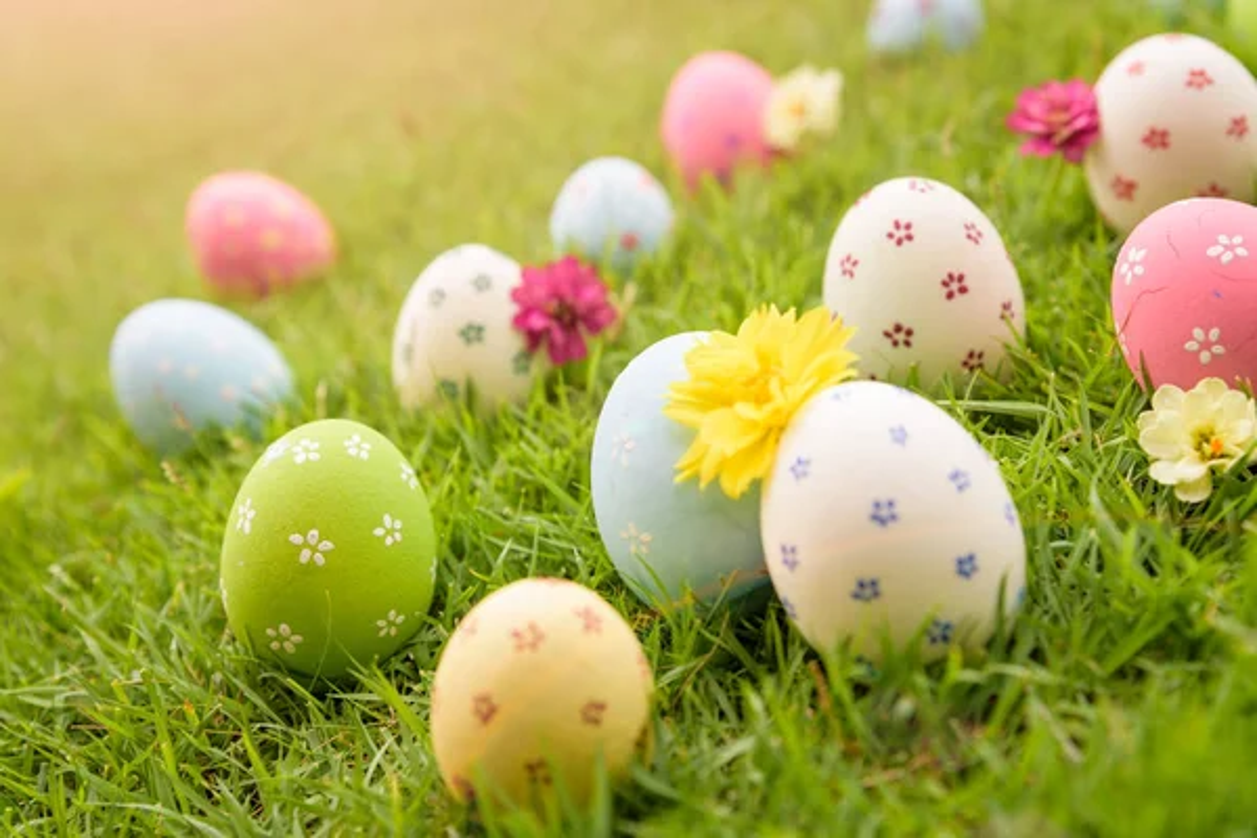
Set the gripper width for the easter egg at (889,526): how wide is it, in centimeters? About 5 centimeters
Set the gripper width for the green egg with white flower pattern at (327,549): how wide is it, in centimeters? About 4 centimeters
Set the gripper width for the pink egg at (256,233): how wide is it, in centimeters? About 4 centimeters
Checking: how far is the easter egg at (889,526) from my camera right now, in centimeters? About 31 centimeters
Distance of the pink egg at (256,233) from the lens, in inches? About 24 inches
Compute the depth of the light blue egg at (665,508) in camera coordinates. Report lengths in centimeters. About 35 centimeters
